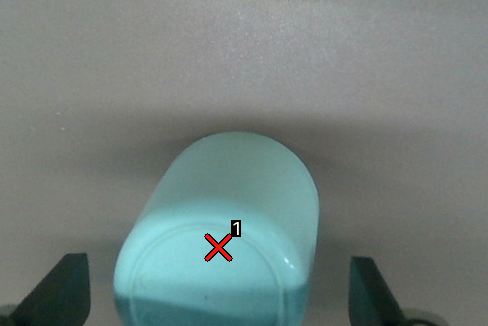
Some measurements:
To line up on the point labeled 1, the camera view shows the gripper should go up.
